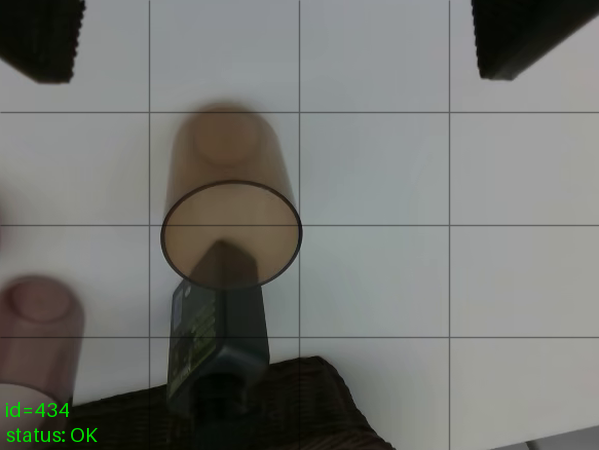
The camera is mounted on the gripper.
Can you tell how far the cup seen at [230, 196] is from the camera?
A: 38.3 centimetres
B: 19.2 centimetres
A

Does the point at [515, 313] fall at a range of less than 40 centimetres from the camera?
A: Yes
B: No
B

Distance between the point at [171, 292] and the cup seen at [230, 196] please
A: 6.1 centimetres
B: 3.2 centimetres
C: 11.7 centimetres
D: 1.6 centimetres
C

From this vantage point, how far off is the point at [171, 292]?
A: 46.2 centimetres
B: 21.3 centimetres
A

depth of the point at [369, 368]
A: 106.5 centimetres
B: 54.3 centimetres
B

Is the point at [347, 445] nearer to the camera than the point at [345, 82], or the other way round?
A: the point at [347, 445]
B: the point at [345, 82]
B

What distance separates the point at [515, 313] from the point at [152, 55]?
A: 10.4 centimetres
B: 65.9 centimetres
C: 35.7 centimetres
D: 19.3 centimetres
C

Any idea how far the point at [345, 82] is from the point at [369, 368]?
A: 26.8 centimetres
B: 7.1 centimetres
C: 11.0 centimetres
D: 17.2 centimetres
A

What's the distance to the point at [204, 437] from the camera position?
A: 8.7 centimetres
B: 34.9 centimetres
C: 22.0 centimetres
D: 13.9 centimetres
B

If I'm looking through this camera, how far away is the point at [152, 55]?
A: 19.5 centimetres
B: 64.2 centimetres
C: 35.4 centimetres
C

